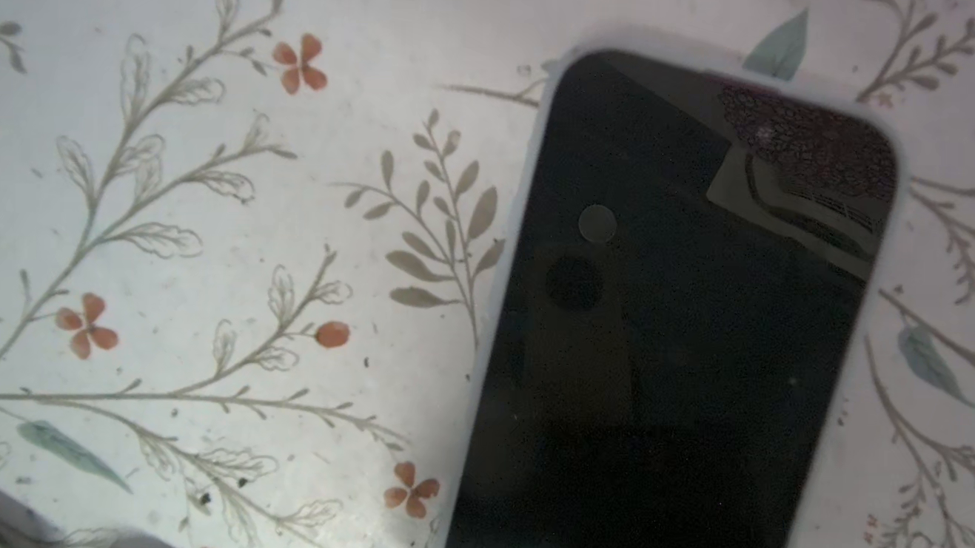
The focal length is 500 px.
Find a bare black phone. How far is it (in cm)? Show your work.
Position in the image: (708, 195)
Edge pixels: (482, 384), (807, 470)
Size in the image = √((807 − 482)² + (470 − 384)²) = 336 px
Real size ≈ 7.2 cm
Distance from the camera = focal length × real size ÷ size in the image = 500 × 7.2 ÷ 336 = 10.7 cm
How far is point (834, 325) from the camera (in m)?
0.104
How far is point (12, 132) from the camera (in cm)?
11.3
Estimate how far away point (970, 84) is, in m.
0.107
